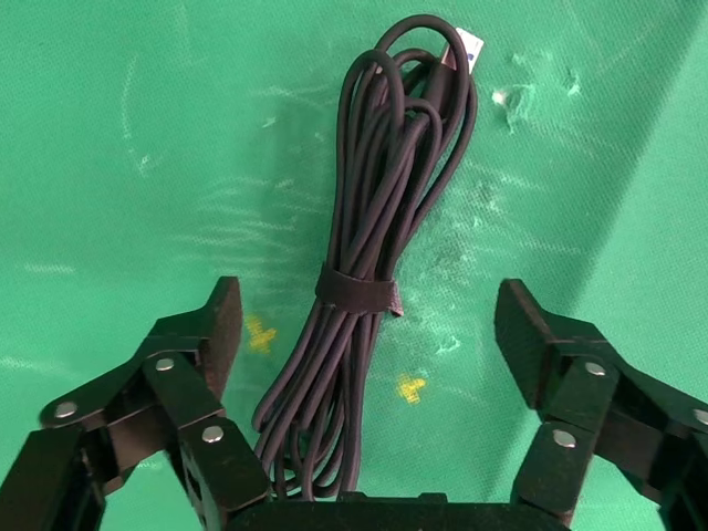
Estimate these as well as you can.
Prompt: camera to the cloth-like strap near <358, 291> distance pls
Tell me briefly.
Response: Roughly 137 millimeters from the viewpoint.

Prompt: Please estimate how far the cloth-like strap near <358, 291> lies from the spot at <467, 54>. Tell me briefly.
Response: 72 millimeters

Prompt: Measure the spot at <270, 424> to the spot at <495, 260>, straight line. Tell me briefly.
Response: Just about 87 millimeters.

